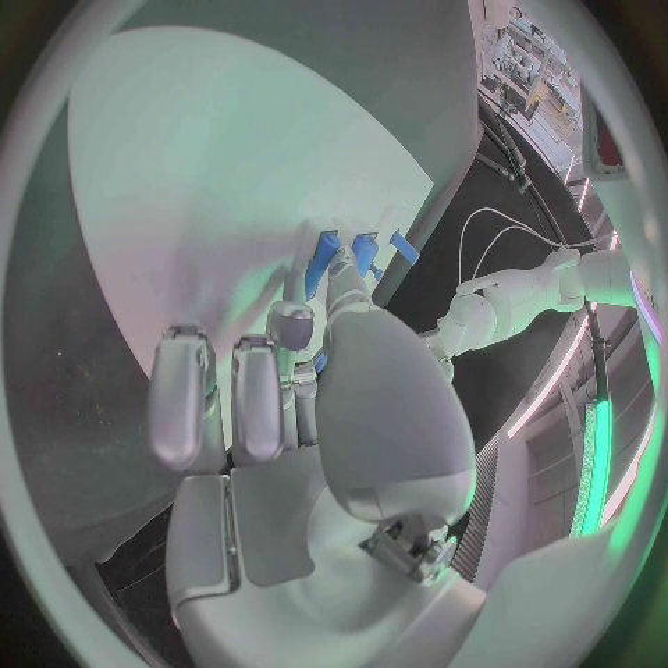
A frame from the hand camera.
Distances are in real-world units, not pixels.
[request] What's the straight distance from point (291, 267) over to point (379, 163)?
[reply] Estimated: 9.7 centimeters.
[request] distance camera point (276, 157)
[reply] The depth is 6.8 centimeters.
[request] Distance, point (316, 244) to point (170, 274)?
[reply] Somewhere around 9.7 centimeters.
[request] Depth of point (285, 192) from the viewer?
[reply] The depth is 8.5 centimeters.
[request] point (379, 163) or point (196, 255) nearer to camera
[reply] The nearer one is point (196, 255).
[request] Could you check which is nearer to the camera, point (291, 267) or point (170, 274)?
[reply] Point (170, 274).
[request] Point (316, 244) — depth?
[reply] It's 13.2 centimeters away.
